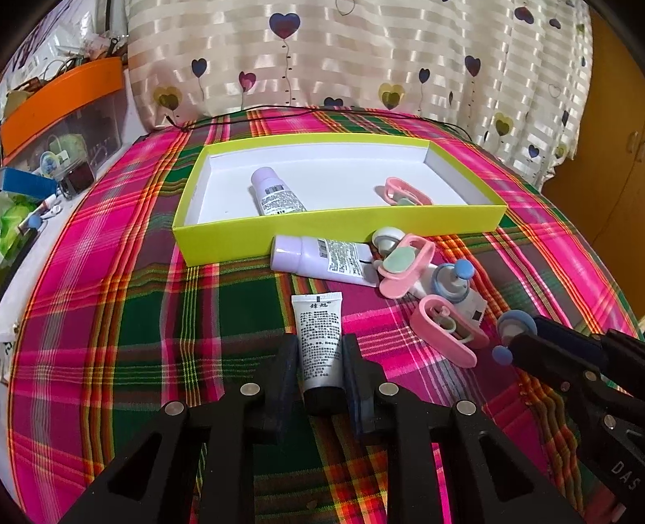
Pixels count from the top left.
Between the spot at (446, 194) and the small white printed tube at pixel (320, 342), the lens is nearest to the small white printed tube at pixel (320, 342).
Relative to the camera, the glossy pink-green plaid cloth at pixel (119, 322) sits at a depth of 0.128 metres.
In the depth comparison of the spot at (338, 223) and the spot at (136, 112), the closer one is the spot at (338, 223).
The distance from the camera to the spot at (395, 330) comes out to 0.136 metres.
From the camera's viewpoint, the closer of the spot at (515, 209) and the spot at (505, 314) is the spot at (505, 314).
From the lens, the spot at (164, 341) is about 0.124 metres away.
